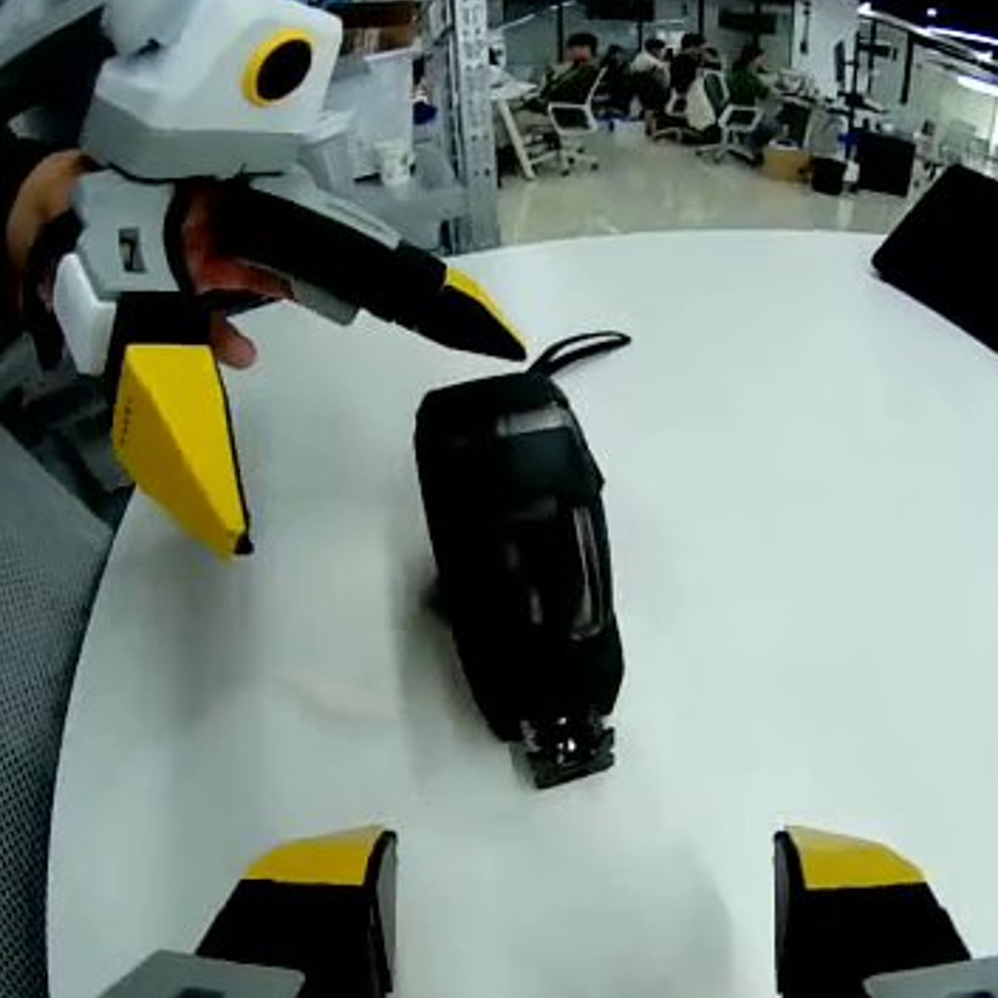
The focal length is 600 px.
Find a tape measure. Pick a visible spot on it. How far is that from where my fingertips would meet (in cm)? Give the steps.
Where the fingertips would meet: pixel (582, 830), depth: about 12.5 cm
Tape measure: pixel (521, 555), depth: about 14.3 cm
Ahead = object depth - fingertip depth = 14.3 - 12.5 = 1.8 cm
Right of the fingertips: about -1.4 cm
Down from the fingertips: about -6.2 cm
Straight-line distance = sqrt(ahead^2 + right^2 + down^2) = sqrt(1.8^2 + (-1.4)^2 + (-6.2)^2) = 6.6 cm
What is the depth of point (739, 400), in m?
0.298
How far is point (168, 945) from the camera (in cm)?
12.6
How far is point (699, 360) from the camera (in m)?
0.328
